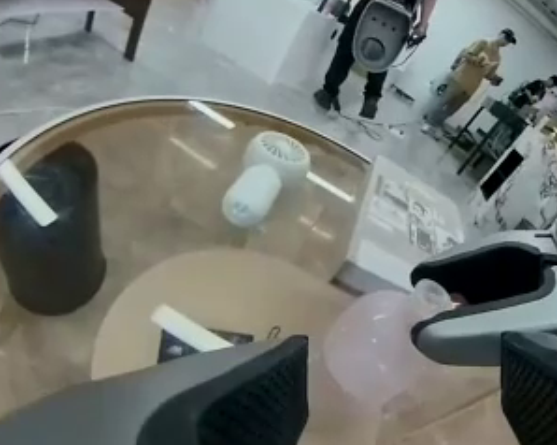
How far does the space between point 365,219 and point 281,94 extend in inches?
70.21

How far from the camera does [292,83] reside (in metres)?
2.12

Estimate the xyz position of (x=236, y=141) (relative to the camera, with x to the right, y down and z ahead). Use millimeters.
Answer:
(-65, -116, 428)

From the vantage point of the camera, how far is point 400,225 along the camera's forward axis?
0.30 metres

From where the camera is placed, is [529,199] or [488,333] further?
[529,199]

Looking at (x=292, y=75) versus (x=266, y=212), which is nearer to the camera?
(x=266, y=212)

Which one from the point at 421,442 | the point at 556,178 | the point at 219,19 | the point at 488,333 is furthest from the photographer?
the point at 219,19

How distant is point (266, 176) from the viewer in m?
0.28

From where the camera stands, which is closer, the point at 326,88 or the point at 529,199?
the point at 529,199

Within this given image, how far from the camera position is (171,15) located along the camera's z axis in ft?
7.14

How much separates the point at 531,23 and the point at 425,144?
299.8 cm

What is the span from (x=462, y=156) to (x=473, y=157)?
612 mm

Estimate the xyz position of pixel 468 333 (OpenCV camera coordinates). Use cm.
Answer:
(8.5, 5.7, 11.0)

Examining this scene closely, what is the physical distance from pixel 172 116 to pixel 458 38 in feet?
15.30

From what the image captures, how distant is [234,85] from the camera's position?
5.434 ft

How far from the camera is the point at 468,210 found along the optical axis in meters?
1.76

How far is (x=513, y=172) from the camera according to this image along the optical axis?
1.41m

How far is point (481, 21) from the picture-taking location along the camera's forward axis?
9.317 ft

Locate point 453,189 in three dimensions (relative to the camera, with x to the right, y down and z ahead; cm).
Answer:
(136.7, -25.7, 194.7)

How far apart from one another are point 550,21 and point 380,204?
5057mm

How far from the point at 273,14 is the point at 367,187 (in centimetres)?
186.6

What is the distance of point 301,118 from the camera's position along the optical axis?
1.70m

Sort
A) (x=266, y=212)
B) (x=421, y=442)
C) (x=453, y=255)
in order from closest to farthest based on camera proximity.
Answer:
1. (x=453, y=255)
2. (x=266, y=212)
3. (x=421, y=442)
